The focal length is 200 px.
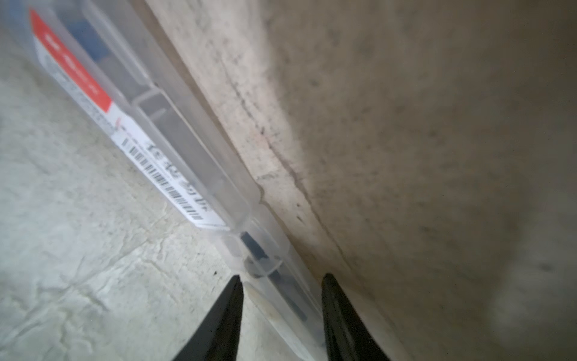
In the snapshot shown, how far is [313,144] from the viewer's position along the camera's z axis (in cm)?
6.3

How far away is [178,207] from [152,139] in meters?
0.034

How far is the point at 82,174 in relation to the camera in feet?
0.269

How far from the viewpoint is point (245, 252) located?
3.80 inches

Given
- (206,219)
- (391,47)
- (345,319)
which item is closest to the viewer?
(391,47)

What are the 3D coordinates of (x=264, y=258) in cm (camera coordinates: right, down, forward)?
(-0.9, 3.7, 9.8)

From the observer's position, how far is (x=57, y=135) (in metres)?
0.077

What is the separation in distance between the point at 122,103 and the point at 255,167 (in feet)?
0.156

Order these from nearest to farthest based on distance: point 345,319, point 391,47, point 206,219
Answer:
point 391,47 → point 345,319 → point 206,219

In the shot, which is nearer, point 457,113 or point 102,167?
point 457,113

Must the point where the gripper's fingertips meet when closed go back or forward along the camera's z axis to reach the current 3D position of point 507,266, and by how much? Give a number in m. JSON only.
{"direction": "back", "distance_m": 0.043}

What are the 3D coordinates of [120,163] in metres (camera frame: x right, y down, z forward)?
(-0.071, -0.005, 0.088)

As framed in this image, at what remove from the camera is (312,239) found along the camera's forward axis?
0.301 ft

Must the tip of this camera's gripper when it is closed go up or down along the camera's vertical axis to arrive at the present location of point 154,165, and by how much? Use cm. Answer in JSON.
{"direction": "up", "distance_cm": 5.5}

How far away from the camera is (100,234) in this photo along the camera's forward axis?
3.56 inches

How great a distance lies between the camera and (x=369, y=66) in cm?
4.5

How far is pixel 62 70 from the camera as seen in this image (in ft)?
0.212

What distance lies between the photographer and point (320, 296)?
111 millimetres

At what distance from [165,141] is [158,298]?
9.0cm

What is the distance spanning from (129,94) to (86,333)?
11.1 centimetres

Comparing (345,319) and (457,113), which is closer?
(457,113)

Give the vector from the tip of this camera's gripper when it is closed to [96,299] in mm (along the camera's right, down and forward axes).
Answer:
(-90, 4, 1)

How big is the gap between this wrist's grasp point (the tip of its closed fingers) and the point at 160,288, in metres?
0.070

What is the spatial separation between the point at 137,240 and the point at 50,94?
0.212 feet

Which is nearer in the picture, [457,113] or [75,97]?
[457,113]

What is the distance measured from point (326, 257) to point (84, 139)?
0.367ft

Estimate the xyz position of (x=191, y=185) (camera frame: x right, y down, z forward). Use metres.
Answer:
(-0.034, 0.003, 0.076)
